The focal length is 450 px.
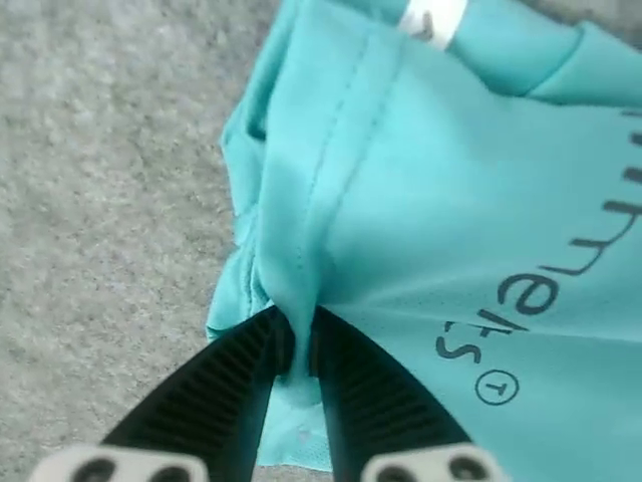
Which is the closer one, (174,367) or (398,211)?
(398,211)

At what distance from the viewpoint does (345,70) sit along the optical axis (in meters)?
0.098

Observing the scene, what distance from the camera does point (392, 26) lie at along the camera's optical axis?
0.096 m

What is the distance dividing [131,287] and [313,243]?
66 mm

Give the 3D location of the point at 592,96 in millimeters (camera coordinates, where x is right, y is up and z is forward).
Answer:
(57, 32, 99)

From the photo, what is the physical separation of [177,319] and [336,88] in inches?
3.68

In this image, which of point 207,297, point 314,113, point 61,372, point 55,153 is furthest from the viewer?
point 61,372

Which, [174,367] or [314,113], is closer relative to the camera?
[314,113]

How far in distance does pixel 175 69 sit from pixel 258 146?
27mm

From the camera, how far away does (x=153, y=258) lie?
0.138 m

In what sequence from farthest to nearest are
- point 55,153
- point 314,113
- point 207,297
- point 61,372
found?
point 61,372 → point 207,297 → point 55,153 → point 314,113

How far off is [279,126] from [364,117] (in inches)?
0.77

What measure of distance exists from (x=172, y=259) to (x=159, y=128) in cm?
4.1

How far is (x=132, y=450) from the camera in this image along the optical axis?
0.075m

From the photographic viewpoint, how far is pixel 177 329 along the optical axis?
152 mm

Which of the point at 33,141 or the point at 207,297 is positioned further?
the point at 207,297

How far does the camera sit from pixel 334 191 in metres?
0.110

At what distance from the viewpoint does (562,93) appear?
9.9 centimetres

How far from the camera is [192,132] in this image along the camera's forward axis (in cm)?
11.7

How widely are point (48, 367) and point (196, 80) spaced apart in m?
0.122

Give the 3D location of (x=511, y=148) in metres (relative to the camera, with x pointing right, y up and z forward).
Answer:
(0.041, 0.021, 0.102)

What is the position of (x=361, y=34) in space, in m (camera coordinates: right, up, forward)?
(0.007, 0.044, 0.096)

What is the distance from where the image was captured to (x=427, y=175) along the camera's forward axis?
4.17 inches
